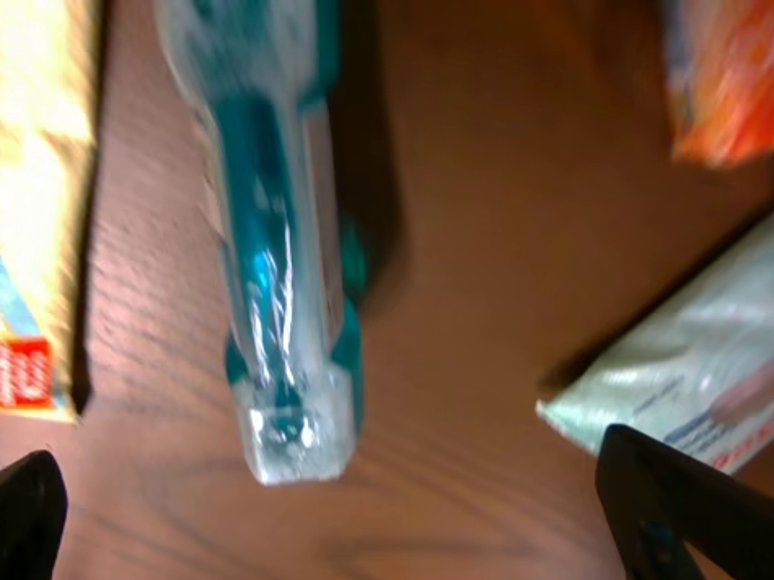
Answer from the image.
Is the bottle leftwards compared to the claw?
Yes.
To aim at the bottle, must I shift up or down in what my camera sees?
Up.
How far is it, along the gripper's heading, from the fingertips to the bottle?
3.9 cm.
